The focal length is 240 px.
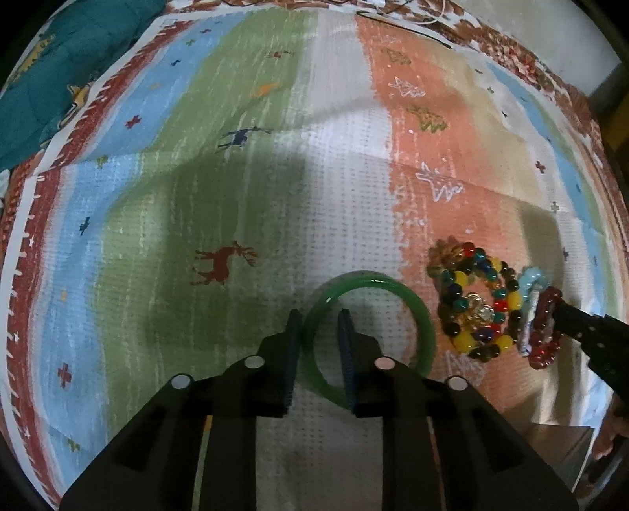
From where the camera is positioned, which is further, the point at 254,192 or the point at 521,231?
the point at 521,231

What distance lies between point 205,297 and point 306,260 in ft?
0.187

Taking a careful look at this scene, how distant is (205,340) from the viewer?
108mm

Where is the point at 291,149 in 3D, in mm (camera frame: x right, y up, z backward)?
(-17, 70, -143)

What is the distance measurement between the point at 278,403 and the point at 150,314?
91 mm

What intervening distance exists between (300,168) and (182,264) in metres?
0.090

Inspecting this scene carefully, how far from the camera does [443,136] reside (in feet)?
0.568

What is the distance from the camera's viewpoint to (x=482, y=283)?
5.51 inches

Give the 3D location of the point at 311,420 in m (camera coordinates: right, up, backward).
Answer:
(-0.004, -0.080, -0.102)

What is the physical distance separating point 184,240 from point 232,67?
0.197 meters

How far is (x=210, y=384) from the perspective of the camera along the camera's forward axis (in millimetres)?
68

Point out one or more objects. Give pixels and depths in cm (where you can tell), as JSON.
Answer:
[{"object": "green bangle", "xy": [416, 310]}, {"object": "multicoloured bead bracelet", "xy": [477, 307]}, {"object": "brown floral fabric", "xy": [523, 59]}, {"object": "striped cloth", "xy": [244, 177], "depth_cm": 13.4}, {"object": "teal quilt", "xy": [59, 59]}]

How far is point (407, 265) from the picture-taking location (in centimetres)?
13.6

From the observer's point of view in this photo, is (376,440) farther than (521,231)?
No

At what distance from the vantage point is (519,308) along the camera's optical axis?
0.136 metres

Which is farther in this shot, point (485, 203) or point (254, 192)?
point (485, 203)

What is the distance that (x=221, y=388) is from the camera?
2.48 inches

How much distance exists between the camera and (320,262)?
129mm
